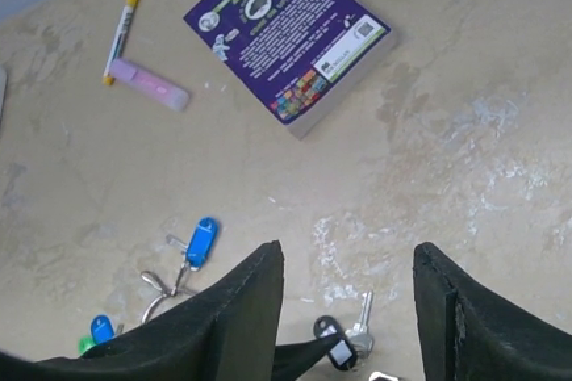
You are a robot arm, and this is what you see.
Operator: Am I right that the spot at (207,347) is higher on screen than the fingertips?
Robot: no
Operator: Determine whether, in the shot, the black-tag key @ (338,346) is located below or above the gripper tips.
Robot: below
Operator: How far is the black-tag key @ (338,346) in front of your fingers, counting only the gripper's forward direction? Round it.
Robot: approx. 9 cm
